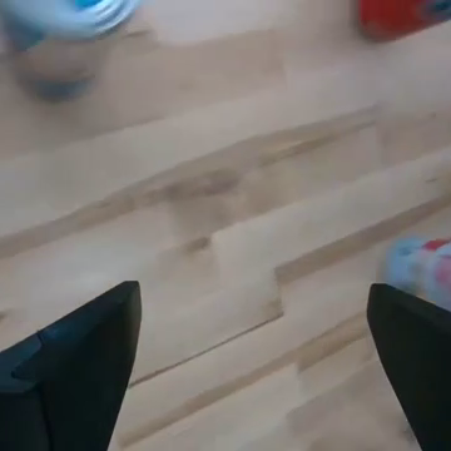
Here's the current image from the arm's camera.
Measured sideways from the fingers, the position of the silver can at (60, 31) is 6.0 cm to the left.
In the tool frame, the up-or-down offset from the tool line to the silver can at (60, 31) is 7.1 cm up.
Only counting the approach direction, the silver can at (60, 31) is forward of the fingertip plane by 4.4 cm.
